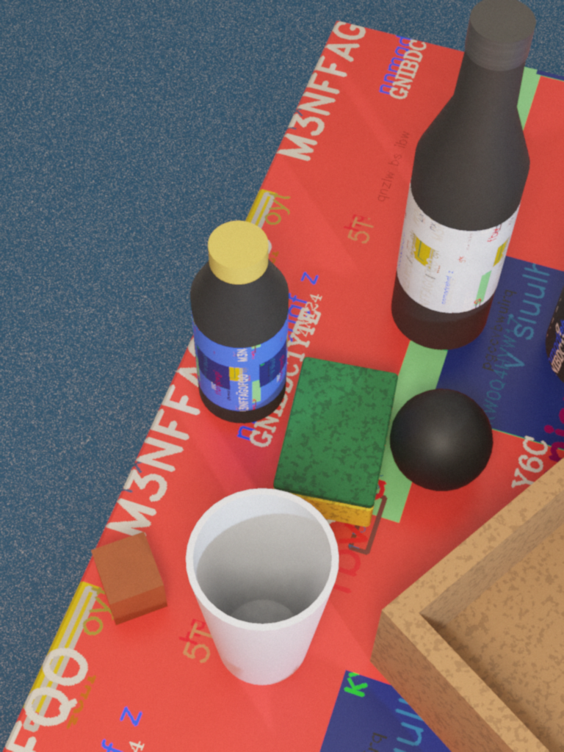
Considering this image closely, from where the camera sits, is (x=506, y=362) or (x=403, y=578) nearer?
(x=403, y=578)

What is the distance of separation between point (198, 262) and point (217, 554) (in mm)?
1080

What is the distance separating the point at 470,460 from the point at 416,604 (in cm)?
10.5

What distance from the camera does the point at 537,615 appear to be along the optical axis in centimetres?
63.4

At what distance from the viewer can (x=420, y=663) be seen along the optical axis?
559mm

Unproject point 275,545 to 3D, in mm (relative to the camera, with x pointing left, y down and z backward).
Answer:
(3, 83, -587)

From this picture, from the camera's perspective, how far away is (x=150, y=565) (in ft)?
2.02

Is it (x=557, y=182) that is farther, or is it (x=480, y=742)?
(x=557, y=182)

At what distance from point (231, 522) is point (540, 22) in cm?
151.8

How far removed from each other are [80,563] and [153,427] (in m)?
0.74

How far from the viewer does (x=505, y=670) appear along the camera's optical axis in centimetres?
61.8

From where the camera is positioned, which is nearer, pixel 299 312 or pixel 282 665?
pixel 282 665

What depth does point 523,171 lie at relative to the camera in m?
0.61

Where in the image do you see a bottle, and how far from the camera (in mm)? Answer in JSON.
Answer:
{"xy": [466, 186], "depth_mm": 602}

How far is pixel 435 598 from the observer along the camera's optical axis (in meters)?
0.56

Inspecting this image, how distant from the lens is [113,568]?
2.020 feet

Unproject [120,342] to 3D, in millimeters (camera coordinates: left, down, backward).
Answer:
(210, -43, -1554)

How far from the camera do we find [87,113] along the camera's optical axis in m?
1.76

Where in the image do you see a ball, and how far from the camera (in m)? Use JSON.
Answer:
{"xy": [441, 440], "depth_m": 0.632}
